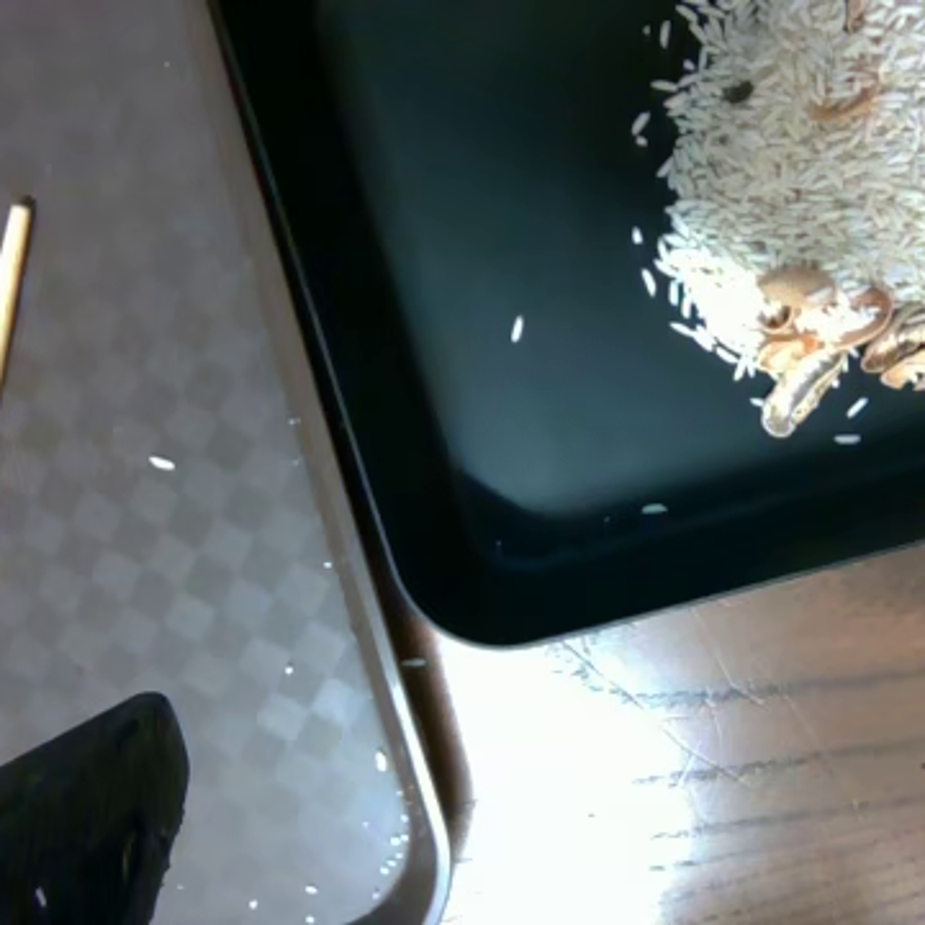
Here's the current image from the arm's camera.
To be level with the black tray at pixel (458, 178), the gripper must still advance 15.9 centimetres.
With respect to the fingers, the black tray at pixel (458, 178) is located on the left.
